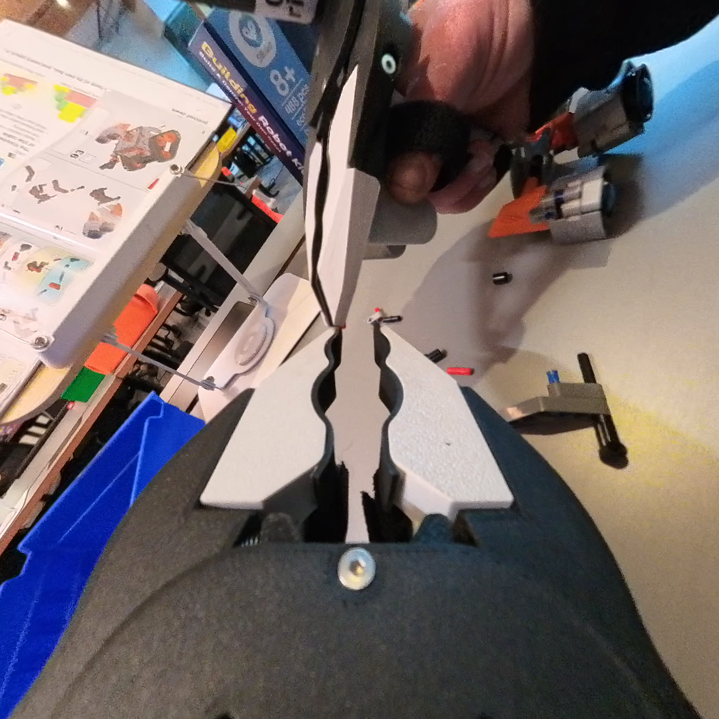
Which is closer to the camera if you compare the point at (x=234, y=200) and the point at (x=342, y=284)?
The point at (x=342, y=284).

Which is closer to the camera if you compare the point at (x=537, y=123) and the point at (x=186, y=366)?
The point at (x=537, y=123).

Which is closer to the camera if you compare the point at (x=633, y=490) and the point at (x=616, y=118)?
The point at (x=633, y=490).

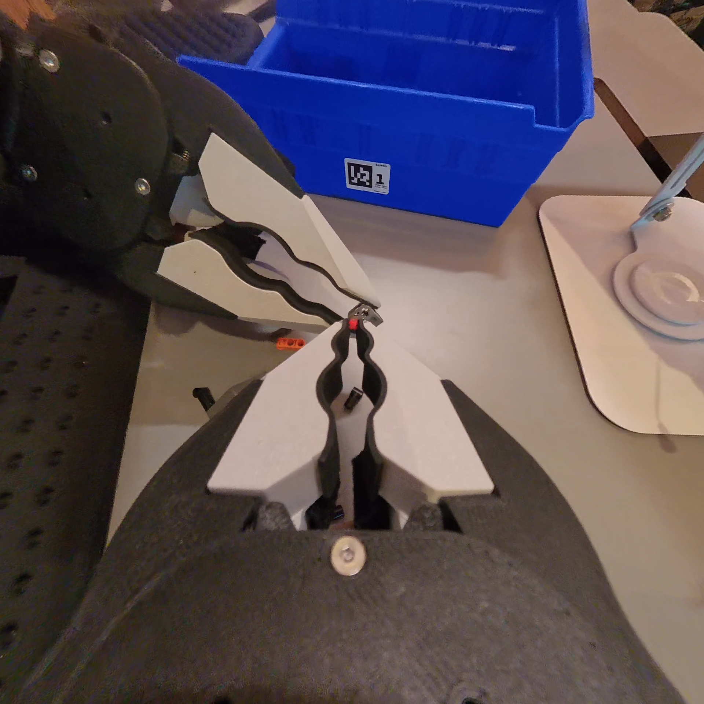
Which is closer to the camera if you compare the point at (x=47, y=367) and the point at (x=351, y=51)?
The point at (x=47, y=367).

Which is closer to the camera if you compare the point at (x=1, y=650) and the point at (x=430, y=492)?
The point at (x=430, y=492).

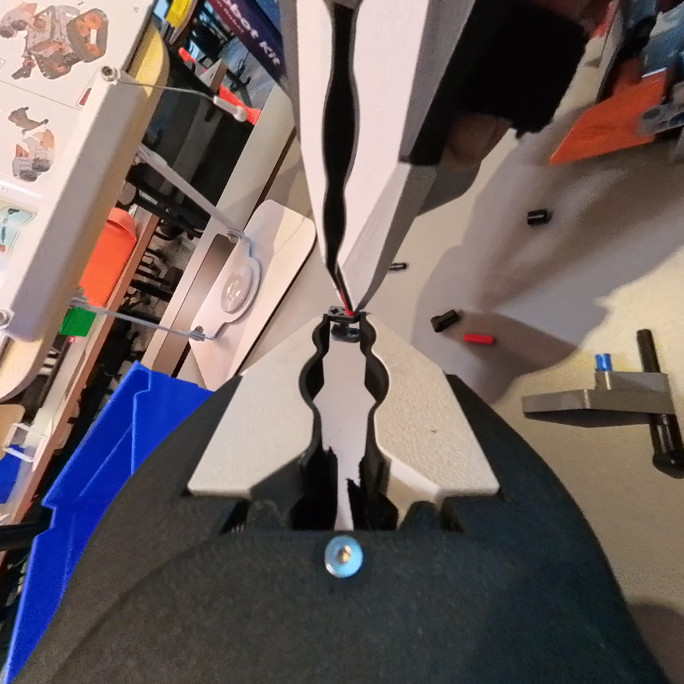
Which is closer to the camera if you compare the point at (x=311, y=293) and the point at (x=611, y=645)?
The point at (x=611, y=645).

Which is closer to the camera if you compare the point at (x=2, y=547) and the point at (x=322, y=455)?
The point at (x=322, y=455).

